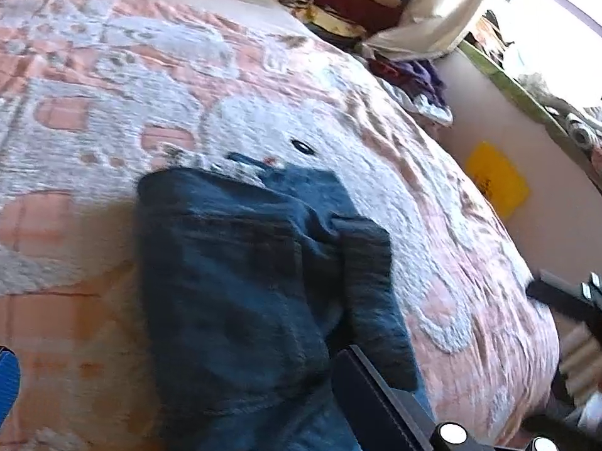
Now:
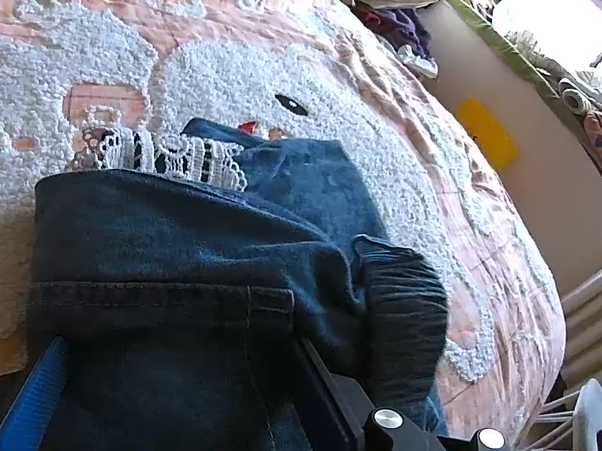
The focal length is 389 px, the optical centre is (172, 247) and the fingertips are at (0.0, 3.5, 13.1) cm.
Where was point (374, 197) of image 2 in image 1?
[361, 211]
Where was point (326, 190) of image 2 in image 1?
[321, 200]
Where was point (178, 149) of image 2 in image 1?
[223, 166]
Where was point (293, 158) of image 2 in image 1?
[296, 179]
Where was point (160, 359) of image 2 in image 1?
[221, 267]
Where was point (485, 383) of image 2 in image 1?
[461, 357]
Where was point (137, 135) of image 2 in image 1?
[197, 155]
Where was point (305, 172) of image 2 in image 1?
[306, 189]
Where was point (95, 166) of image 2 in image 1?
[177, 165]
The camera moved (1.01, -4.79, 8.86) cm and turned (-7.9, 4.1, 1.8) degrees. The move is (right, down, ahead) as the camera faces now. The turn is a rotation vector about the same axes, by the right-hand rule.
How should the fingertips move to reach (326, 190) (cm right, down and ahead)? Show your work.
Same point in image 1: (321, 200)
Lens distortion: small
With the camera's turn undone = (321, 200) rotated by (7.9, -4.1, -1.8) degrees = (291, 142)
Disparity in y = 142 − 190 = -48 px
Pixels from centre = 142 − 247 = -105 px
Depth = (focal length × move down − pixels from centre × move ahead) / disparity = (389 × (-4.79) − (-105) × 8.86) / (-48) = (-1863.31 − (-930.3)) / (-48) = -933.01 / (-48) = 19.4 cm
Right of the camera ≈ 8.2 cm
Down from the camera ≈ -3.1 cm
From the fingertips = (right, down, depth) − fingertips = (8.2, -3.1, 19.4) − (0.0, 3.5, 13.1) = (8.2, -6.6, 6.3) cm
Is that point where the fingertips would close? no
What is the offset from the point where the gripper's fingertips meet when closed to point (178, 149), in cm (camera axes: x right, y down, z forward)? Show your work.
Same point in image 1: (223, 166)
Lens distortion: small
With the camera's turn undone = (223, 166) rotated by (7.9, -4.1, -1.8) degrees = (193, 108)
Disparity in y = 108 − 149 = -41 px
Pixels from centre = 108 − 247 = -139 px
Depth = (focal length × move down − pixels from centre × move ahead) / disparity = (389 × (-4.79) − (-139) × 8.86) / (-41) = (-1863.31 − (-1231.54)) / (-41) = -631.77 / (-41) = 15.4 cm
Right of the camera = (x − centre x) × depth / focal length = (178 − 172) × 15.4 / 389 = 0.2 cm
Down from the camera = (y − centre y) × depth / focal length = (149 − 247) × 15.4 / 389 = -3.9 cm
From the fingertips = (right, down, depth) − fingertips = (0.2, -3.9, 15.4) − (0.0, 3.5, 13.1) = (0.2, -7.4, 2.3) cm
Is that point where the fingertips would close? no
